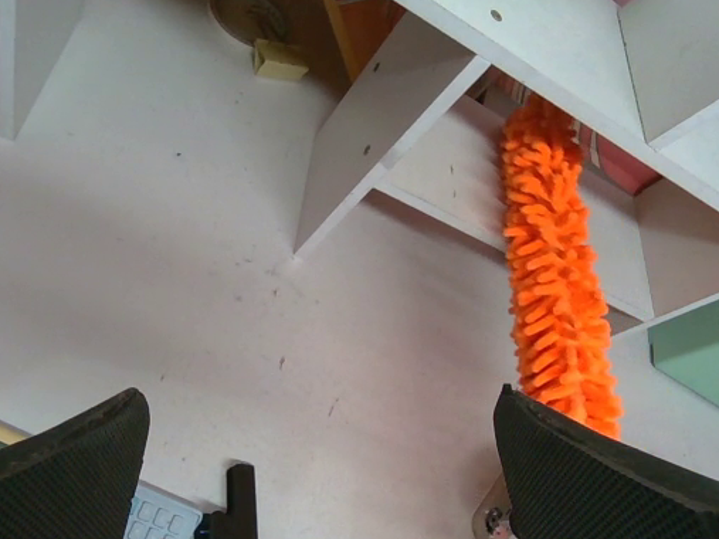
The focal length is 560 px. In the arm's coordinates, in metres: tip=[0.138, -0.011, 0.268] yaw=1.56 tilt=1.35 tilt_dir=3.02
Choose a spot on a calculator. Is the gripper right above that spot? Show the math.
Calculator: pixel (163, 521)
Where the gripper would land: (131, 516)
Gap right in the image ≈ 0.018 m
Gap up in the image ≈ -0.003 m
Image right, in the arm's axes = (cos(yaw), sin(yaw)) = (cos(1.56), sin(1.56)) = (0.011, 1.000)
Image up, in the arm's axes = (-sin(yaw), cos(yaw)) = (-1.000, 0.011)
Move = gap right × image right + gap up × image up = 0.018 × (0.011, 1.000) + (-0.003) × (-1.000, 0.011) = (0.003, 0.018) m
Target = tip + move = (0.138, -0.011) + (0.003, 0.018) = (0.141, 0.007) m
Distance to move = √(0.003² + 0.018²) = 0.018 m
Lined up (within 0.02 m)? 0.018 < 0.02, so yes
